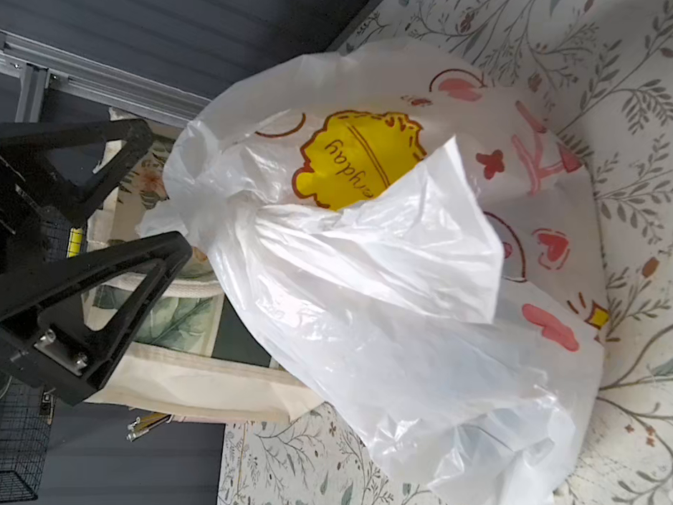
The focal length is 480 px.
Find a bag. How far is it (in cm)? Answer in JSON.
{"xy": [381, 200], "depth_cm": 17.9}
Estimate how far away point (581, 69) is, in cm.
29.9
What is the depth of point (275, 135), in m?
0.23
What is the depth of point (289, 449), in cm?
59.1
